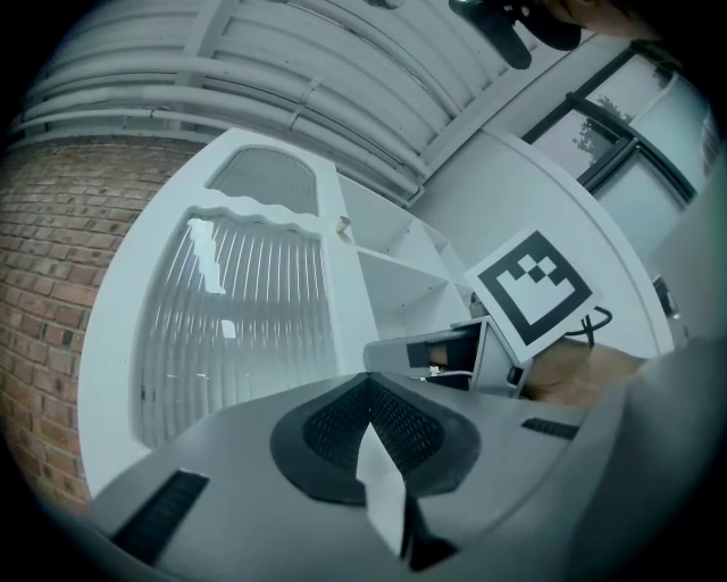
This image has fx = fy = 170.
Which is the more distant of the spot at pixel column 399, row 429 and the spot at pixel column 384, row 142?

the spot at pixel column 384, row 142

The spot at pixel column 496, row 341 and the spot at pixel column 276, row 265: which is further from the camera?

the spot at pixel column 276, row 265

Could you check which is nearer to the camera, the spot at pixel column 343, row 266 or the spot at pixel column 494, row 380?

the spot at pixel column 494, row 380

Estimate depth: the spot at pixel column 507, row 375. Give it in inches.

3.1in

